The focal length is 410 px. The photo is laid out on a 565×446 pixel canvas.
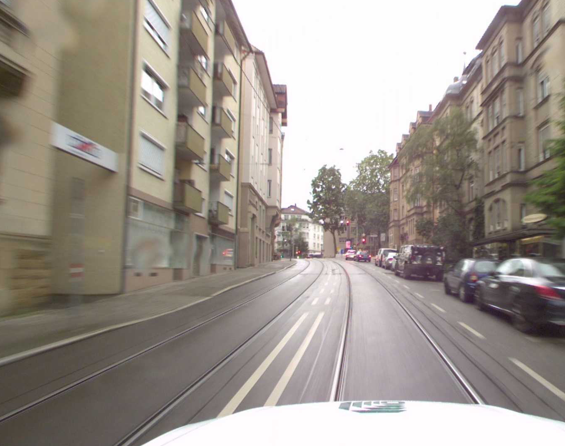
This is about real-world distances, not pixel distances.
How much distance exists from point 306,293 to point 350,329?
6760 millimetres

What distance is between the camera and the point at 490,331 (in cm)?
681

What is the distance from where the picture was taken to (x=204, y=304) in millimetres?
12874

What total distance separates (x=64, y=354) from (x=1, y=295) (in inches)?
175

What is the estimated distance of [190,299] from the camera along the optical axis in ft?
46.1

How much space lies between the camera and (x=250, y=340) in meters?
7.21

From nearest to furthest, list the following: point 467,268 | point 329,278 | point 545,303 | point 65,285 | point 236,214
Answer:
point 545,303 → point 467,268 → point 65,285 → point 329,278 → point 236,214

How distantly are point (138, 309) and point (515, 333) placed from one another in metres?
9.67

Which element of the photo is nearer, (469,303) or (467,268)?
(469,303)

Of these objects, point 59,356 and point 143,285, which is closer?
point 59,356

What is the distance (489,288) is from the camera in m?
8.98

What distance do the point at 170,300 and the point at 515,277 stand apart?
1040 cm

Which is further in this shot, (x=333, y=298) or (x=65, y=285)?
(x=65, y=285)

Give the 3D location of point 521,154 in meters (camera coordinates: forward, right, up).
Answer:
(22.61, 14.59, 4.17)

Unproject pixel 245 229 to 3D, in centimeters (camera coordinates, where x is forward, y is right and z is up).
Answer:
(3258, -252, -61)

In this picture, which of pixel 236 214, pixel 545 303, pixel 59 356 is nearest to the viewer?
pixel 545 303

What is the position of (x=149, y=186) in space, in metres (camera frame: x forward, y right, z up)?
(17.26, -4.89, 1.33)

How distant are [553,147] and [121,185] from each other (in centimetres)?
1629

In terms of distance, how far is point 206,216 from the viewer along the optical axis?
23562 mm

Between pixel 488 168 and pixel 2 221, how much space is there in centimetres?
2575

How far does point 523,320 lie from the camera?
22.4 ft

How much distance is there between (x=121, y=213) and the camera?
15.3m

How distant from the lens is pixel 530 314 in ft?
21.8
